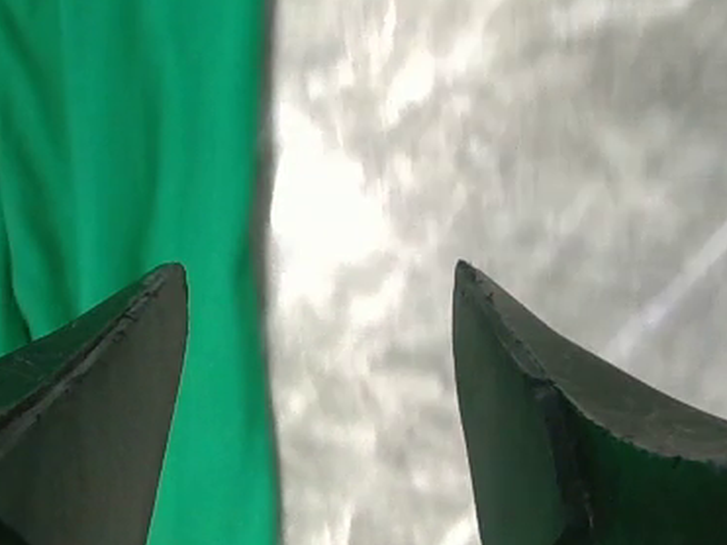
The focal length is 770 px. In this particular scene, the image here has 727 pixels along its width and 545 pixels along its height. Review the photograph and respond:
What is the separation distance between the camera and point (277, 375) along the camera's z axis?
30.1 cm

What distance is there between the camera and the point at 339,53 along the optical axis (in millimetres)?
256

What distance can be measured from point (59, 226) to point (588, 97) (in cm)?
19.9

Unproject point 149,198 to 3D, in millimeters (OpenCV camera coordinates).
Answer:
(-79, -27, 282)

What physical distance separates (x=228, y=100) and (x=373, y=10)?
0.058 meters

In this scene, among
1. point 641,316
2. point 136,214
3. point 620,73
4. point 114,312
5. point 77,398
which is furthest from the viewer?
point 136,214

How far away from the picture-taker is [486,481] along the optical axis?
0.116 metres

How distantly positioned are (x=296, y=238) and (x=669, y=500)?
0.235 m

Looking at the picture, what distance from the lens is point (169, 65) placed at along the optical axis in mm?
262

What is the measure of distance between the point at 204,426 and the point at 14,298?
9.1 cm

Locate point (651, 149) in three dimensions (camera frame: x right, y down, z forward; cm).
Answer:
(9.2, -3.9, 24.5)

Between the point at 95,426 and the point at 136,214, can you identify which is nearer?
the point at 95,426

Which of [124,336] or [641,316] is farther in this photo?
[641,316]

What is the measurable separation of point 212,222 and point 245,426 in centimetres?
8.3

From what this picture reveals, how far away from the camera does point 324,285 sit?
11.20 inches

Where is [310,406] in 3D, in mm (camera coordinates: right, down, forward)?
(-21, 51, 302)

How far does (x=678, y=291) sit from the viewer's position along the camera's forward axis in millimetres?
257

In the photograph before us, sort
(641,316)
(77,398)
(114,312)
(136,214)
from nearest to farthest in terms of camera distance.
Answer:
(77,398), (114,312), (641,316), (136,214)

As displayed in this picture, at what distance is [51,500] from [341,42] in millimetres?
200

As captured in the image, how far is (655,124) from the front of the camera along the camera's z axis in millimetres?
242

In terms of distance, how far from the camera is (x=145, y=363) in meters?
0.121

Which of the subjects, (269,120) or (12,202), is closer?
(269,120)

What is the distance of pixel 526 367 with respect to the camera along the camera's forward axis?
0.096 meters
